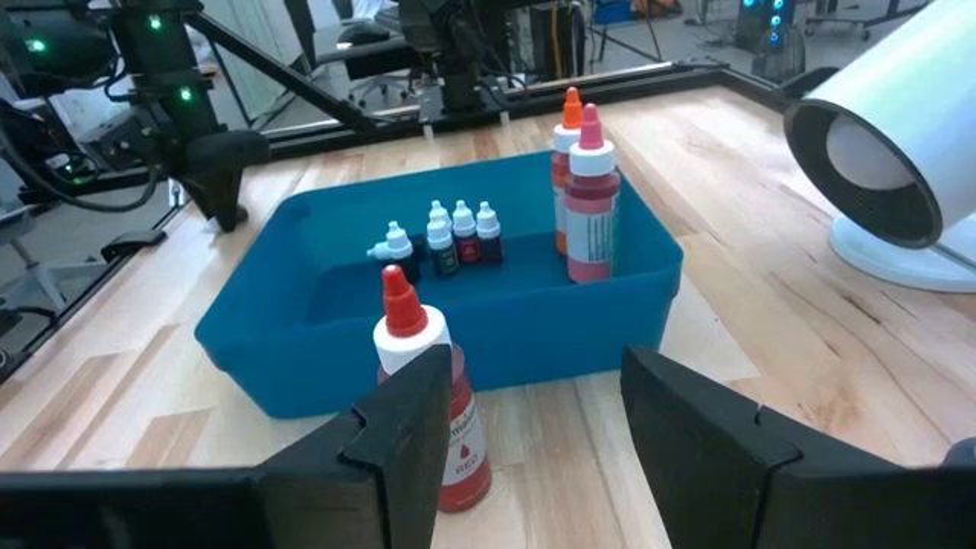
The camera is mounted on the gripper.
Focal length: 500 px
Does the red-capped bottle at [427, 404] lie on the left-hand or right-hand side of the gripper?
left
